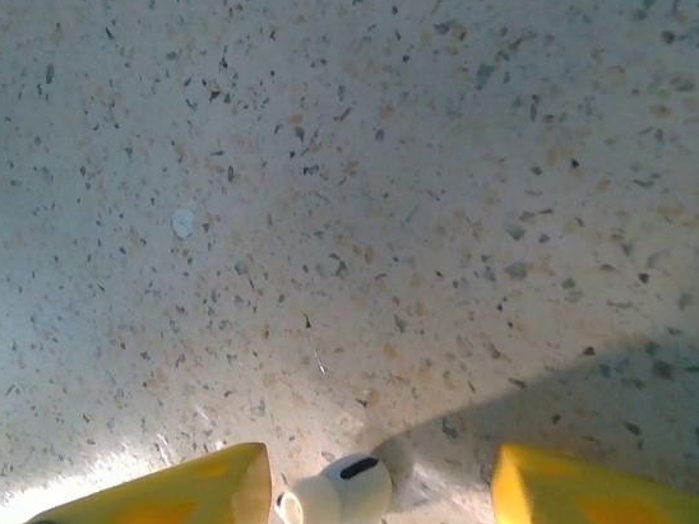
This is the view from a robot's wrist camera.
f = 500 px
z offset the point at column 10, row 126 from the point at column 476, row 404: 6.3 centimetres
the point at column 569, row 288 z-depth: 8.6 centimetres
the speckled table at column 371, row 163 distance from viewpoint: 10.2 centimetres
the point at column 654, row 37 z distance from camera: 7.7 centimetres
which farther the point at column 318, row 123 or the point at column 171, row 515: The point at column 318, row 123
lens-to-point at column 339, row 74 distance: 10.4 centimetres
